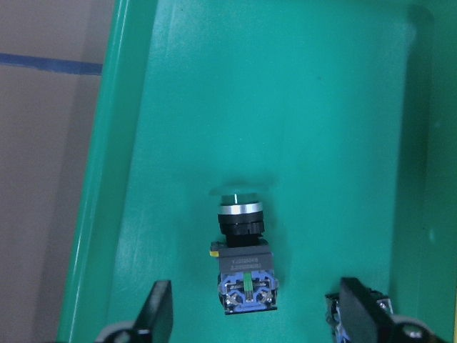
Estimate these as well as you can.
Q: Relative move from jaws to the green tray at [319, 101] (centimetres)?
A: 5 to the right, 10 up, 9 forward
